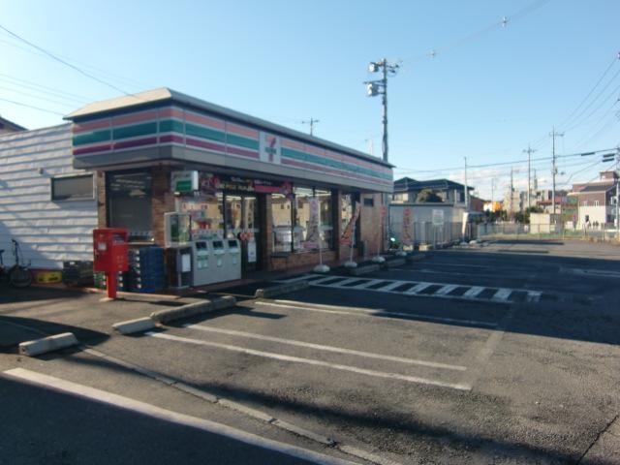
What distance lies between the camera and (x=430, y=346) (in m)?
6.97

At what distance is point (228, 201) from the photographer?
14.2 metres

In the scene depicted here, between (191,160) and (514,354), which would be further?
(191,160)

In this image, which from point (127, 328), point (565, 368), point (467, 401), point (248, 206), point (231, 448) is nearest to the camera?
point (231, 448)

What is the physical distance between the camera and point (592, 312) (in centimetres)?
959

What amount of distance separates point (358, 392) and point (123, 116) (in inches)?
380

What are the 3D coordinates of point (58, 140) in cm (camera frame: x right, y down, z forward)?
(-803, -292, 1403)

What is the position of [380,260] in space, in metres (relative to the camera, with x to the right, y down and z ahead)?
(2.94, 1.15, 18.38)

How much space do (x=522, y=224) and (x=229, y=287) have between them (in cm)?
6702

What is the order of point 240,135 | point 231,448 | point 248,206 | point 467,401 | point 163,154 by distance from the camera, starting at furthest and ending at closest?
point 248,206
point 240,135
point 163,154
point 467,401
point 231,448

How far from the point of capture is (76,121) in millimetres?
12289

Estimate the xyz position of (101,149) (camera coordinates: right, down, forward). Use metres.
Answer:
(-5.61, -2.23, 11.82)

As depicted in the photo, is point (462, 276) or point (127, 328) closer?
point (127, 328)

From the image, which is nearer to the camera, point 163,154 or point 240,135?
point 163,154

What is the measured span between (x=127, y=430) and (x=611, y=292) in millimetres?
13120

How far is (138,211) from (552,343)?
1054cm

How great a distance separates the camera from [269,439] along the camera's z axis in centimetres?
400

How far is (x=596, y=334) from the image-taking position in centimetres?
769

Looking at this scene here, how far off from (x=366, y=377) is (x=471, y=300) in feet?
20.6

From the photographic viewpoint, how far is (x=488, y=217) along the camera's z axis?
78.2 metres

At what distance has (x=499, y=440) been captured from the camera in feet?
13.1

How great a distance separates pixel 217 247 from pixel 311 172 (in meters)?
5.15

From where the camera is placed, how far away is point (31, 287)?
13.0m
